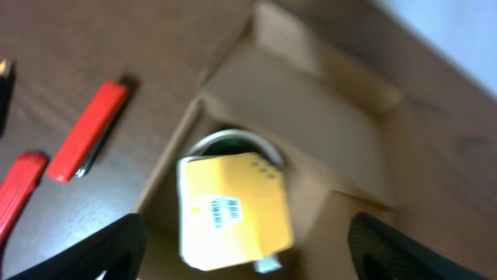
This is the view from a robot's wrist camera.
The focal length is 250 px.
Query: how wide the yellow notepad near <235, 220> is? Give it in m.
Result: 0.085 m
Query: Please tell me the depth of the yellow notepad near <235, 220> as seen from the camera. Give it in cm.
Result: 19.1 cm
